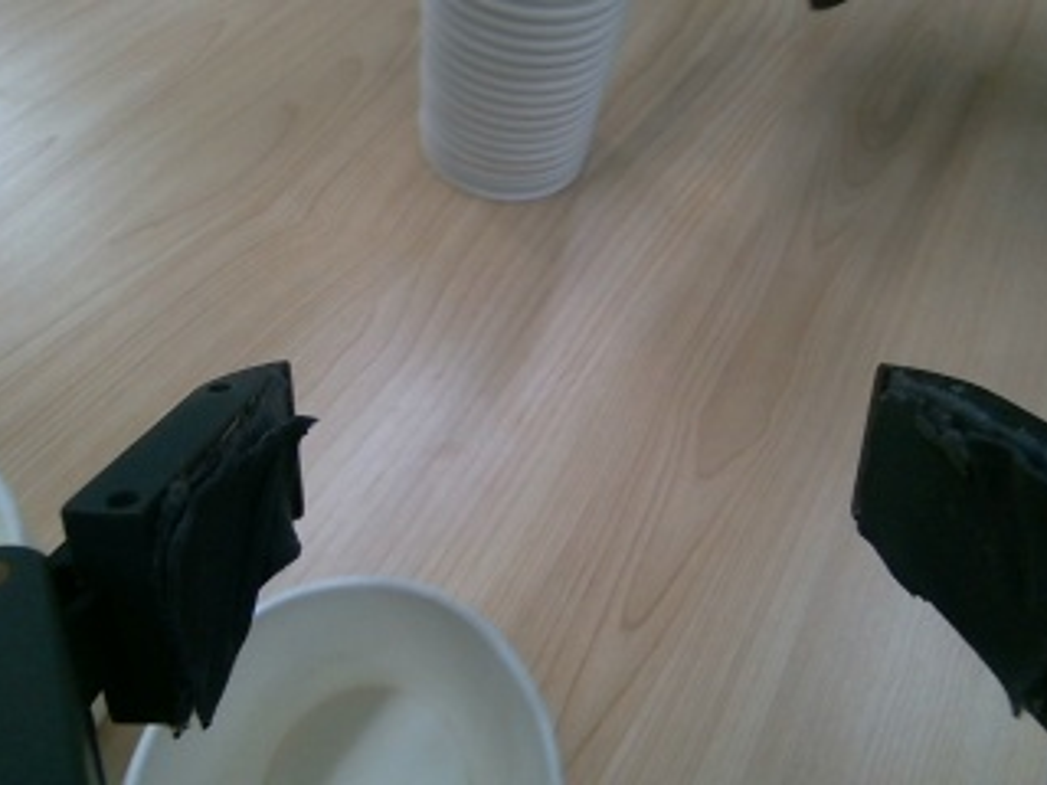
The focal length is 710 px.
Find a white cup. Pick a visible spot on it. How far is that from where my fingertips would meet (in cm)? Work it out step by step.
Where the fingertips would meet: at (567, 440), depth ≈ 11.4 cm
White cup: at (518, 57), depth ≈ 23.5 cm
Ahead = object depth − fingertip depth = 23.5 − 11.4 = 12.1 cm
Right of the fingertips ≈ -0.6 cm
Down from the fingertips ≈ -11.9 cm
Straight-line distance = √(ahead² + right² + down²) = √(12.1² + (-0.6)² + (-11.9)²) = 17.0 cm
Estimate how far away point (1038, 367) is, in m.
0.283
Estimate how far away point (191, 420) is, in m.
0.079
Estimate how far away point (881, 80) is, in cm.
36.5
